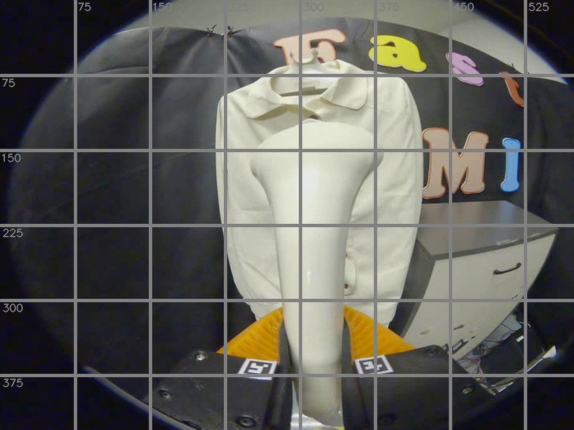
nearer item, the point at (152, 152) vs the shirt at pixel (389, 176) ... the shirt at pixel (389, 176)
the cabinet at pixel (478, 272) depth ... 12.1 inches
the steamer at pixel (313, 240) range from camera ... 3.7 inches
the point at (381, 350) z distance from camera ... 2.6 inches
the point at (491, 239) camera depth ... 11.9 inches
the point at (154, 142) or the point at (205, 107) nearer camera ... the point at (154, 142)
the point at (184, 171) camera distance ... 21.0 inches
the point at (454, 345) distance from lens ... 17.0 inches
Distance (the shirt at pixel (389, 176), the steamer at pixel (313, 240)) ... 11.9 inches
